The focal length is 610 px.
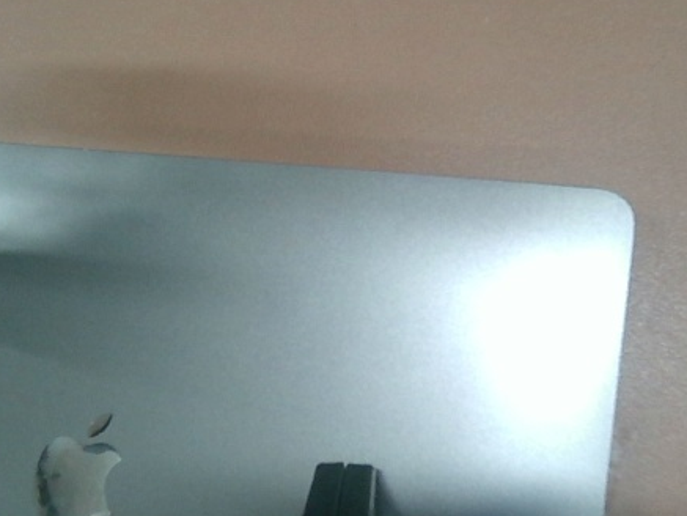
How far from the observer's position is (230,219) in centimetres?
19.0

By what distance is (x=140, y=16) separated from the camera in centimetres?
24.8

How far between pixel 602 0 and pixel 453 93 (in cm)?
5.5

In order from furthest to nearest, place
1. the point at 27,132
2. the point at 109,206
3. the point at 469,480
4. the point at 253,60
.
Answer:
the point at 27,132
the point at 253,60
the point at 109,206
the point at 469,480

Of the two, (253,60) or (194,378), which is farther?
(253,60)

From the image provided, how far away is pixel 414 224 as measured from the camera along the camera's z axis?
175 millimetres

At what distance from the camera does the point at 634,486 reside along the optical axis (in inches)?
5.92

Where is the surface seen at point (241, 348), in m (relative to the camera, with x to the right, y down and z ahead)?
(-0.029, 0.026, 0.179)

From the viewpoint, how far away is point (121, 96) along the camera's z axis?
0.786 ft

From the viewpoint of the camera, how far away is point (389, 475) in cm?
15.9

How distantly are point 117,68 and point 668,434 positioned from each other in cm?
22.9

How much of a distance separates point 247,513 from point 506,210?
0.364 feet

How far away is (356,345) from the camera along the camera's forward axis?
6.70 inches

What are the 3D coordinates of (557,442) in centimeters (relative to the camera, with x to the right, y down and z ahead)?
(5.5, 4.7, 15.0)

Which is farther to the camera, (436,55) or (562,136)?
(436,55)

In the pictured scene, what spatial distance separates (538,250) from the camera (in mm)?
164

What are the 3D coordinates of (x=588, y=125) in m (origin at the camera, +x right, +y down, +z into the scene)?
(0.074, -0.040, 0.181)

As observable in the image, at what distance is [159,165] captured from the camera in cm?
19.9

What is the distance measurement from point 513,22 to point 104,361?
6.59 inches

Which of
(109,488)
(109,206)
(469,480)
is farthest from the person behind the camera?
(109,206)

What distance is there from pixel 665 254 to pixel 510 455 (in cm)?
7.1

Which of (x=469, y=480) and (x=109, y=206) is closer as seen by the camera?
(x=469, y=480)

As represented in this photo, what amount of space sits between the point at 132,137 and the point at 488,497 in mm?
176
